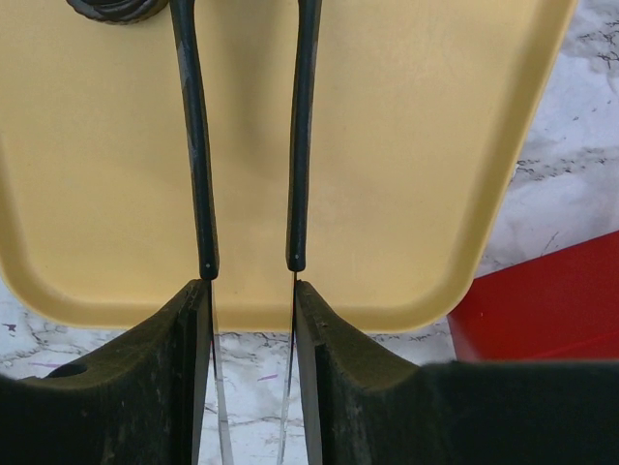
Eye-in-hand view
If you covered the half of the photo that does show the part of the tray near column 61, row 82, which half would stay visible, left or right?
Right.
Moving the tray near column 61, row 82 the least distance sideways to touch a side border, which border, left or right, would it touch?
Left.
